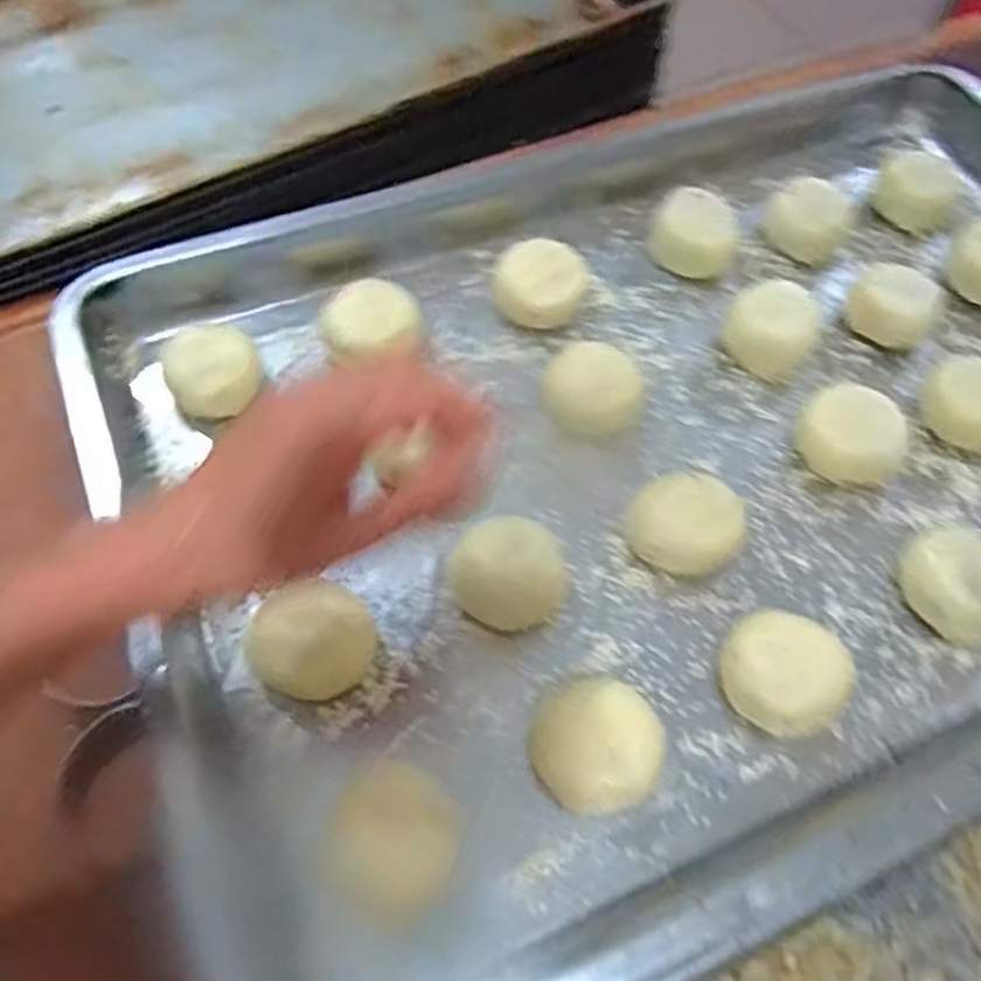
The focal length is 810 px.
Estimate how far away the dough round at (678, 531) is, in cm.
38.6
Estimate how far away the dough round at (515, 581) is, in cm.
36.4
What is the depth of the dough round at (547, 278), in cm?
45.9
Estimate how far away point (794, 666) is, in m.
0.341
